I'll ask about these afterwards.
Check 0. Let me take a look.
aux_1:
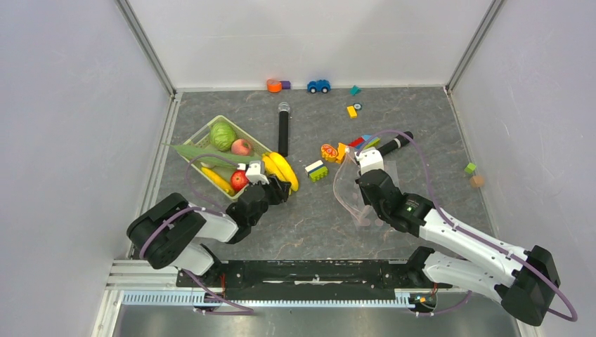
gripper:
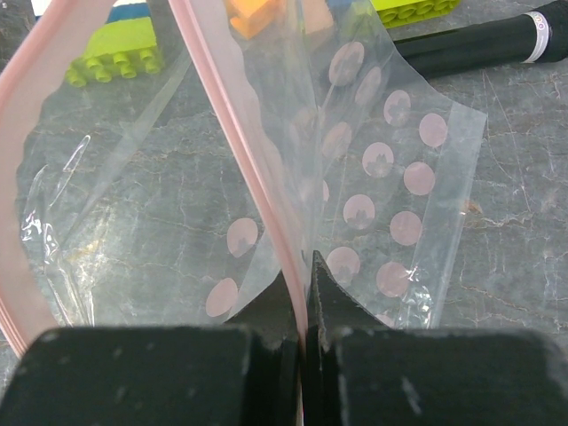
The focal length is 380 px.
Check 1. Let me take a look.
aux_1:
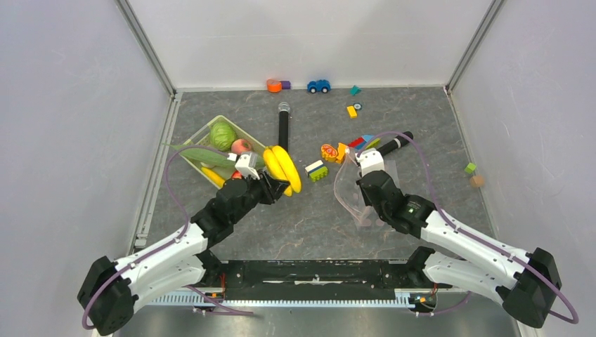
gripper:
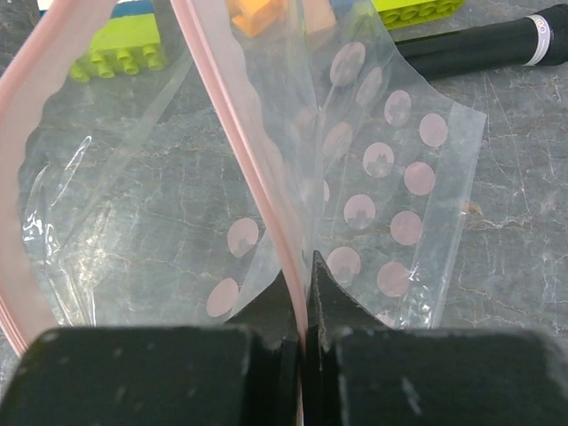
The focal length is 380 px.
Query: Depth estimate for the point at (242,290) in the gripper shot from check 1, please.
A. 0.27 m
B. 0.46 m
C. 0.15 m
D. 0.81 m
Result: A.
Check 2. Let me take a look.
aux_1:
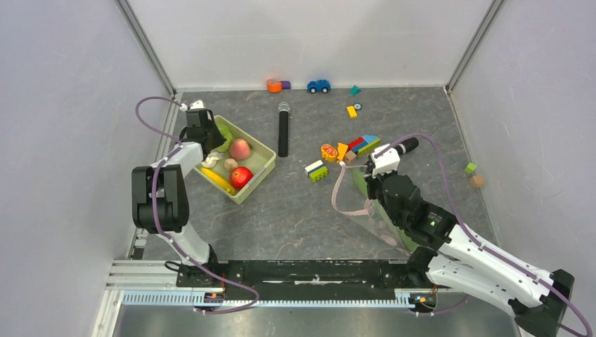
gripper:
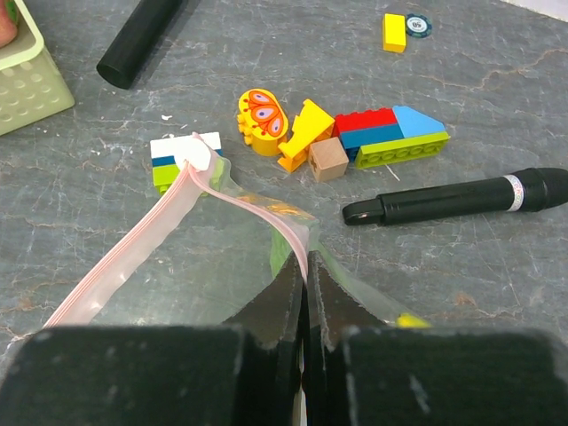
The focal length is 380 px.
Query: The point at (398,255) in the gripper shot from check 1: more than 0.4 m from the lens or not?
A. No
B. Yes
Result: A.
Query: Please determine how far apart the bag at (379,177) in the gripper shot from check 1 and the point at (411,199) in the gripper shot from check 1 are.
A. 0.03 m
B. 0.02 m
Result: A.
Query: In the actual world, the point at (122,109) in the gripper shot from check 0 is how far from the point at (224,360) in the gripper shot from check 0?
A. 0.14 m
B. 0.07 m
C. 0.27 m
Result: C.
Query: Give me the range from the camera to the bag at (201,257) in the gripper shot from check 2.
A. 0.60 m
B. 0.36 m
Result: B.
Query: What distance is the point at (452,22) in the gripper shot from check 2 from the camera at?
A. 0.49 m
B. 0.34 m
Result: A.
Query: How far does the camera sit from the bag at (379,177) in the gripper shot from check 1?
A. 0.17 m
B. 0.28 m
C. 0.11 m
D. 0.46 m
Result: B.
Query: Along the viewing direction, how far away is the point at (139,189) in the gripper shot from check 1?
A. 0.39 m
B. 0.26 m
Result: B.
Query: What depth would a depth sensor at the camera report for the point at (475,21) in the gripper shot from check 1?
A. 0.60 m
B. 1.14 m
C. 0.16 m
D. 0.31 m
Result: D.
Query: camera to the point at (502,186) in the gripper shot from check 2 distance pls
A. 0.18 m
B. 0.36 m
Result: B.
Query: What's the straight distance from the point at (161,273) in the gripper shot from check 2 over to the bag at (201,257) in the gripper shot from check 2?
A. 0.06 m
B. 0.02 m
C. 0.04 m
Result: C.
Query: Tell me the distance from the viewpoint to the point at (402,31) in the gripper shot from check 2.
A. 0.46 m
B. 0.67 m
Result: A.
